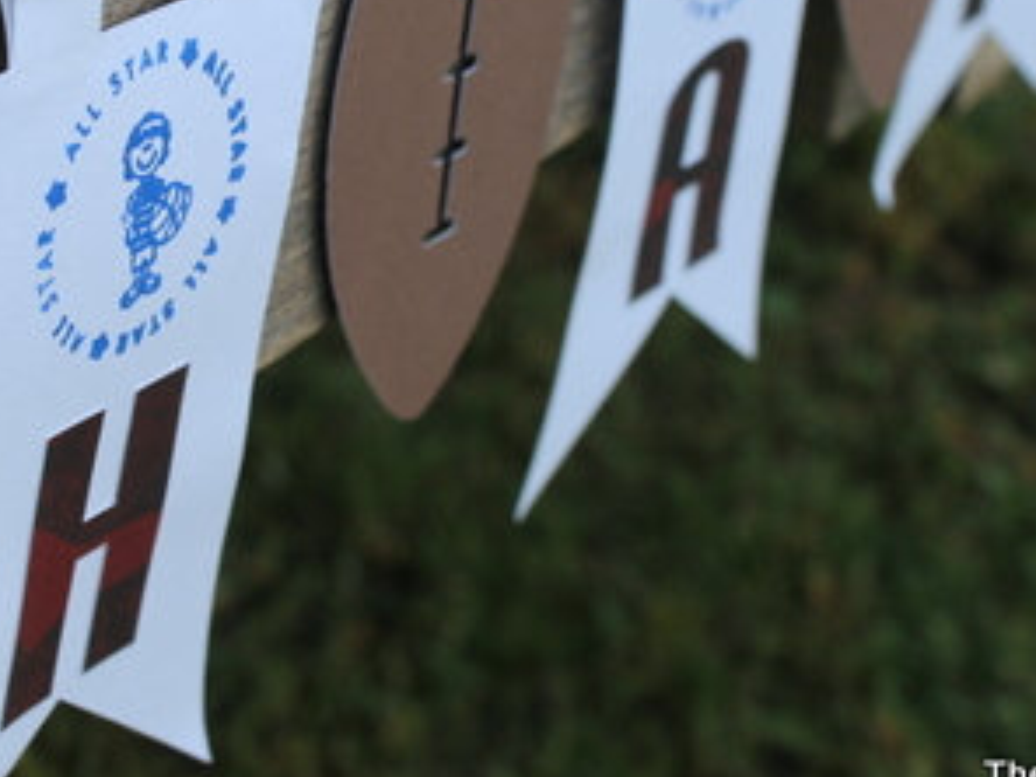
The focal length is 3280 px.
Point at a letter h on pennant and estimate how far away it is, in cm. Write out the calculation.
Pixel: (92, 537)
Endpoints: (8, 726), (180, 369)
Span in pixels = sqrt((180 - 8)^2 + (726 - 369)^2) = 396 px
Real span ≈ 6.6 cm
Depth = focal length * real span / span in pixels = 3280 * 6.6 / 396 = 54.7 cm
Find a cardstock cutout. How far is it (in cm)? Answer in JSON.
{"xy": [705, 29], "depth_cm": 64.7}
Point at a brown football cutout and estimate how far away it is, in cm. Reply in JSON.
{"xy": [453, 57], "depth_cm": 59.2}
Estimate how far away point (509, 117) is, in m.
0.616
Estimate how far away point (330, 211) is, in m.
0.577
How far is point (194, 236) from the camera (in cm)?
53.7
